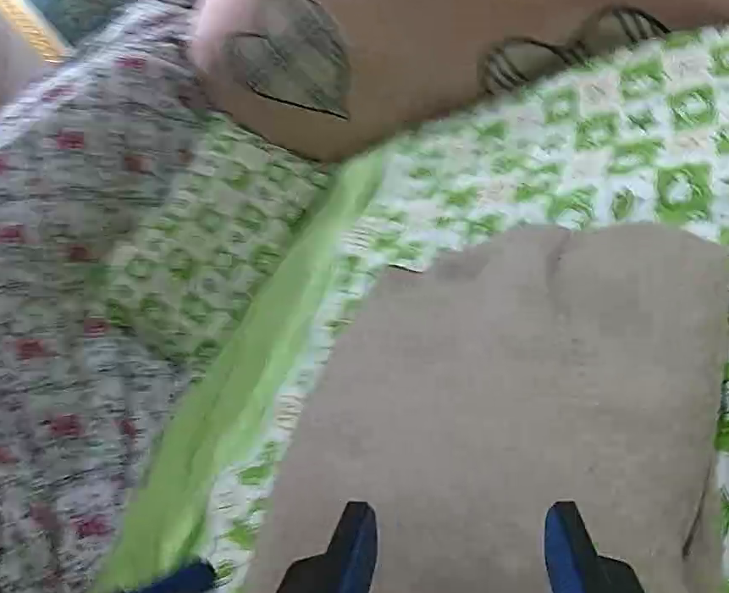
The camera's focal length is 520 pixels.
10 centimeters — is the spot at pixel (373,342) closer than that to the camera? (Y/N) N
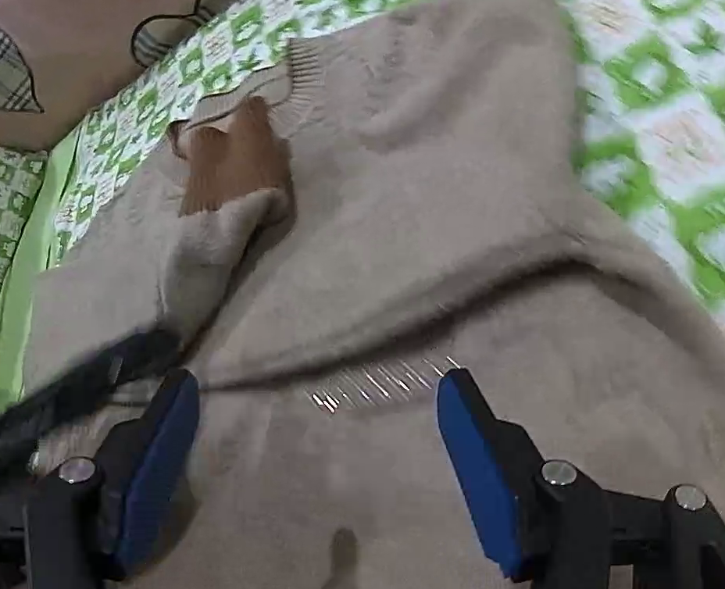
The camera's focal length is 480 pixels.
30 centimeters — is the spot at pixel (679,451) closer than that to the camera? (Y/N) Y
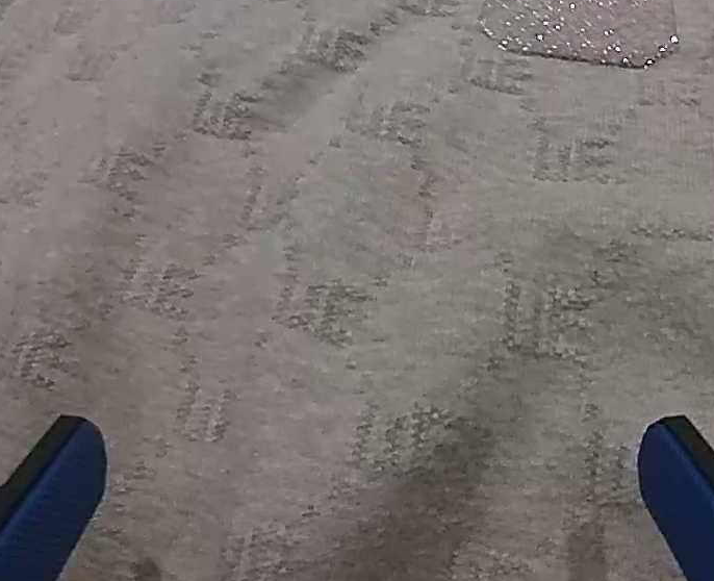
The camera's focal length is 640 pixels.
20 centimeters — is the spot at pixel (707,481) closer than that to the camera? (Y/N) Y
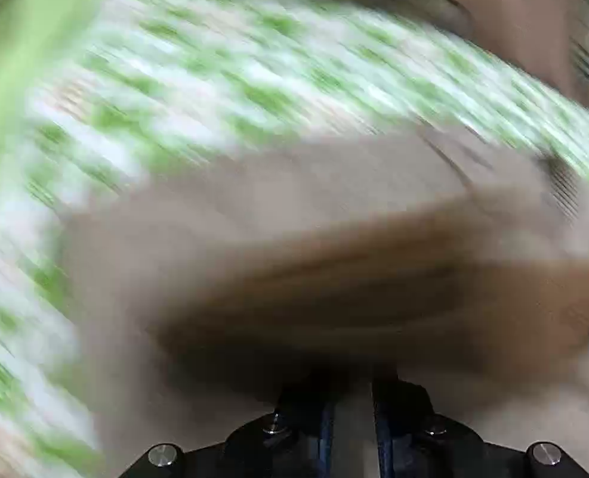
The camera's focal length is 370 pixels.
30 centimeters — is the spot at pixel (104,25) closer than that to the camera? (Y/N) Y
